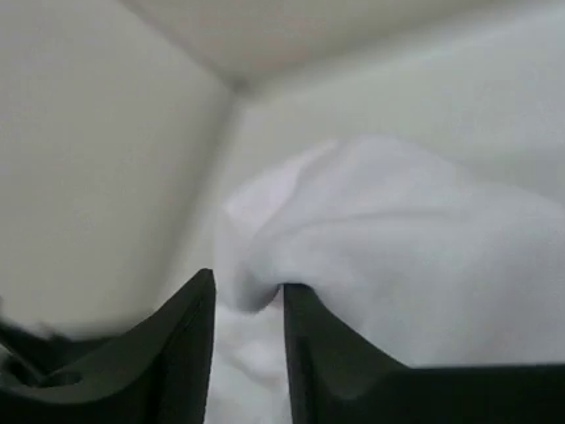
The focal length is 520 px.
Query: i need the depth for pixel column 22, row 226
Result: 73 centimetres.
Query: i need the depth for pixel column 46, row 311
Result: 76 centimetres.
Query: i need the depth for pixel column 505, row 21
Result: 52 centimetres.
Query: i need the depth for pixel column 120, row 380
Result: 7 centimetres.
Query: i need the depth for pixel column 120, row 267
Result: 83 centimetres.
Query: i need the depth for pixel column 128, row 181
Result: 84 centimetres.
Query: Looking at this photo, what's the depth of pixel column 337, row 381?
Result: 7 centimetres.
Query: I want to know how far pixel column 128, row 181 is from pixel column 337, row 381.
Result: 82 centimetres.
